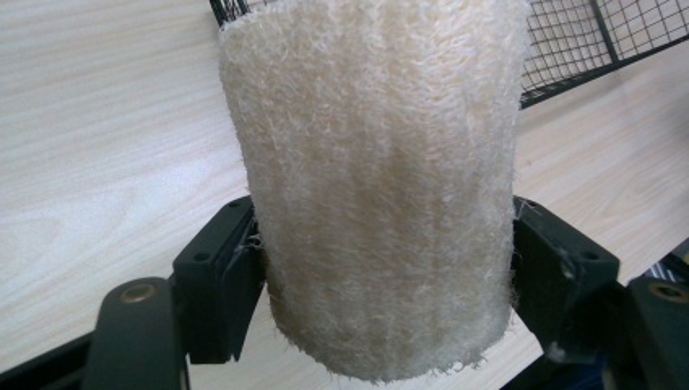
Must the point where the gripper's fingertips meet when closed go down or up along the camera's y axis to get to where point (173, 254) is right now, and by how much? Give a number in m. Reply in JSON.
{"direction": "down", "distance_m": 0.029}

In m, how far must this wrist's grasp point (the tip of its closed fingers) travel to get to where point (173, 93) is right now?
0.180

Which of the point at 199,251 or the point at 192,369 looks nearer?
the point at 199,251

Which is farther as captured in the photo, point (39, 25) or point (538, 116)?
point (538, 116)

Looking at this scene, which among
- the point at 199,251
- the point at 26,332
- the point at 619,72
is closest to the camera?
the point at 199,251

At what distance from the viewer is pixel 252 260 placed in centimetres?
8.3

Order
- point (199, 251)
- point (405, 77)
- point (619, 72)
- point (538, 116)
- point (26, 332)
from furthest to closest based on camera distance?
point (619, 72), point (538, 116), point (26, 332), point (199, 251), point (405, 77)

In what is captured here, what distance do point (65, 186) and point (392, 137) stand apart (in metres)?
0.229

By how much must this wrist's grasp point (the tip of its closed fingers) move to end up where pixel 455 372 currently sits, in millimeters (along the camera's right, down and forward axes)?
(77, 131, 160)

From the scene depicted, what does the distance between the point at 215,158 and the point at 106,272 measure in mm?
93

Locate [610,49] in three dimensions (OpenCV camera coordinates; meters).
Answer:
(0.273, -0.150, 0.360)

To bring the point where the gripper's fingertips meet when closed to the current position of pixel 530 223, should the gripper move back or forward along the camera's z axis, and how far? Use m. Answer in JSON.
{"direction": "back", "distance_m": 0.038}

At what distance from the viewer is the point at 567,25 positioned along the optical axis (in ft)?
1.132

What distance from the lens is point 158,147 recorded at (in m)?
0.221

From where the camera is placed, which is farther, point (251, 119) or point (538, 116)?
point (538, 116)

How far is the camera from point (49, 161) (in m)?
0.202

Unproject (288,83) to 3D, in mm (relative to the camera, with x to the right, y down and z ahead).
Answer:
(-8, -15, 49)

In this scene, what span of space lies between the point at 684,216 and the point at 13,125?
0.583m

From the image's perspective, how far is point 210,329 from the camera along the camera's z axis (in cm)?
6.8

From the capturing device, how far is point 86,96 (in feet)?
0.692

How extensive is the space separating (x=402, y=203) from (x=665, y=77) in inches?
19.59

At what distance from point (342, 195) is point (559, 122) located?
1.152ft

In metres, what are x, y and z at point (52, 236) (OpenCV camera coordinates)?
(-0.167, 0.024, 0.200)

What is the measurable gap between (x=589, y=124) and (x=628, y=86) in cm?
7.5

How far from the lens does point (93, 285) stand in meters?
0.204

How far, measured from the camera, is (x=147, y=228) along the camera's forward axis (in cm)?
21.5

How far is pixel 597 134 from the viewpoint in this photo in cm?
34.5
